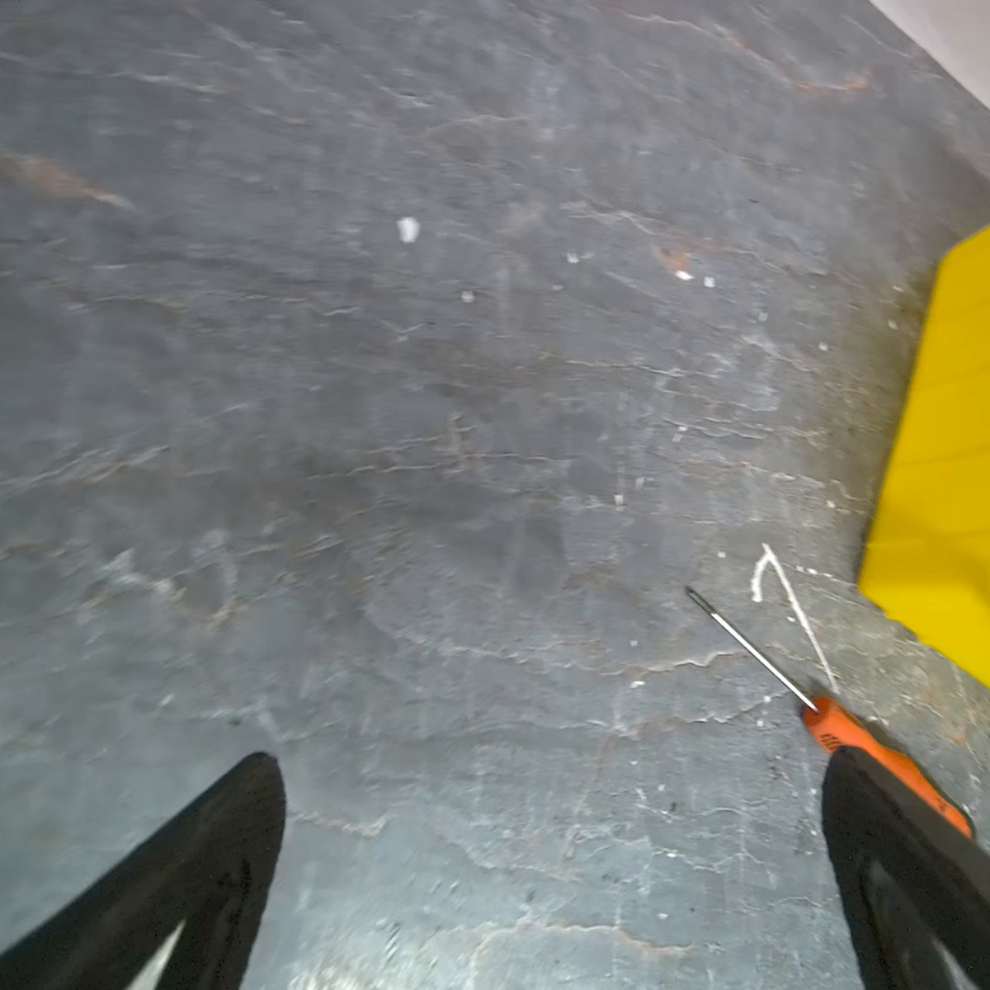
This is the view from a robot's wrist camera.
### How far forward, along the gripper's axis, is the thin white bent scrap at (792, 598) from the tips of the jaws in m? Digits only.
0.141

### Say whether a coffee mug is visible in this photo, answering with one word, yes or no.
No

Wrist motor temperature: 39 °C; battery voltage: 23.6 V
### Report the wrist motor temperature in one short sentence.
The wrist motor temperature is 39 °C.

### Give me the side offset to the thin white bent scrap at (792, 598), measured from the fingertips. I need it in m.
0.110 to the right

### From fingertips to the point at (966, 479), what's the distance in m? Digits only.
0.236

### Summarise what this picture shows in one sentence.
A dark grey, stone-like surface is seen from above between two dark gripper fingers, with an orange-handled screwdriver and part of a yellow object on the right.

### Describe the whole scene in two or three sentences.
The view looks down on a mottled dark grey surface with pale and rusty streaks and a few small white specks. On the right are an orange-handled screwdriver, a thin bent white mark or scrap beside it, and a bright yellow object cut off by the edge of the photo. Two dark gripper fingers reach in from the bottom corners.

